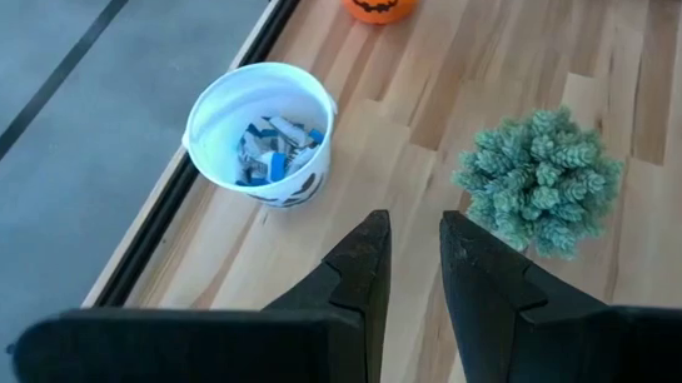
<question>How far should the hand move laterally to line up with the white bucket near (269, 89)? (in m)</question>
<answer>Around 0.14 m to the left.</answer>
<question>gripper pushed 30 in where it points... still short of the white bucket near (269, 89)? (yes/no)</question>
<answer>no</answer>
